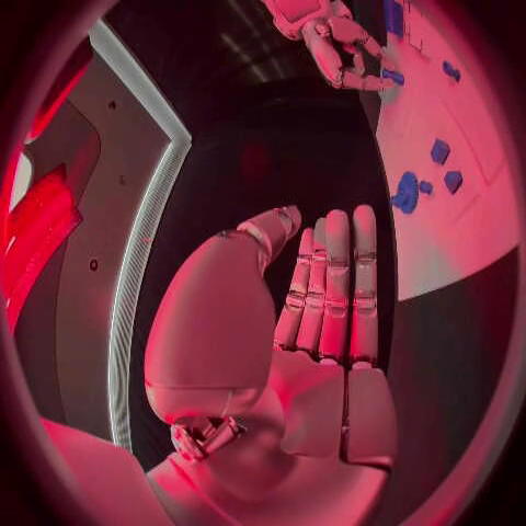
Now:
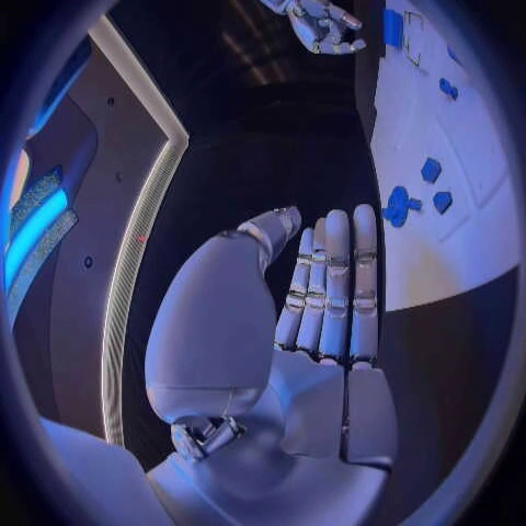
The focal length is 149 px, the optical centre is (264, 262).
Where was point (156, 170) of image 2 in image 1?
[159, 172]
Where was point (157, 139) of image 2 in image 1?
[159, 141]
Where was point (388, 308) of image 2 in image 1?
[400, 296]
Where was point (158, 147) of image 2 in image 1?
[160, 149]
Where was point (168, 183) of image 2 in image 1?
[171, 184]
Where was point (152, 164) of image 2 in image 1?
[156, 166]
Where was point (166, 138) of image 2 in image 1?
[168, 140]
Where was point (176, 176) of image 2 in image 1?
[180, 177]
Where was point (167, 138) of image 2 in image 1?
[169, 140]
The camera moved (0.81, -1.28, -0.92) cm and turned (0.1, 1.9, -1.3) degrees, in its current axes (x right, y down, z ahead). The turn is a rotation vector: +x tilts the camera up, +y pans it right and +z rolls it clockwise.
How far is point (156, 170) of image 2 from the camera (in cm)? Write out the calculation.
Same point in image 1: (159, 172)
Lens distortion: too large to triangulate
Depth ≈ 128.3 cm
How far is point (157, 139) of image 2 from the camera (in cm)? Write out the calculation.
Same point in image 1: (159, 141)
Lens distortion: too large to triangulate
Depth ≈ 124.7 cm
